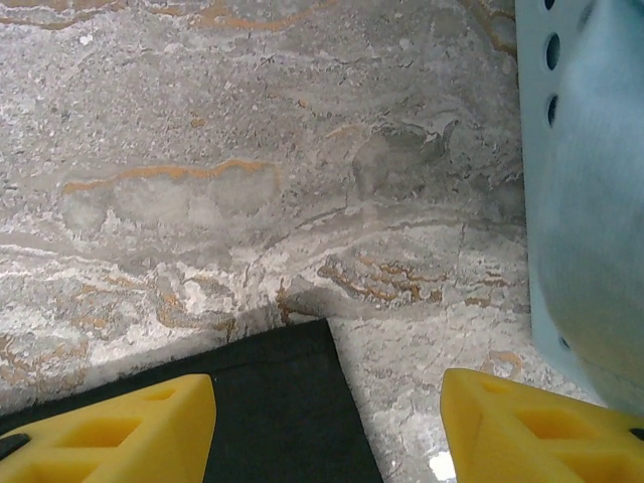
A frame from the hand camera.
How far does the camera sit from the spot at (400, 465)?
Estimated at 0.134 meters.
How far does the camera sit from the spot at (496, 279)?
Estimated at 0.128 meters.
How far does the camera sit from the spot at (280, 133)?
Estimated at 0.123 meters.
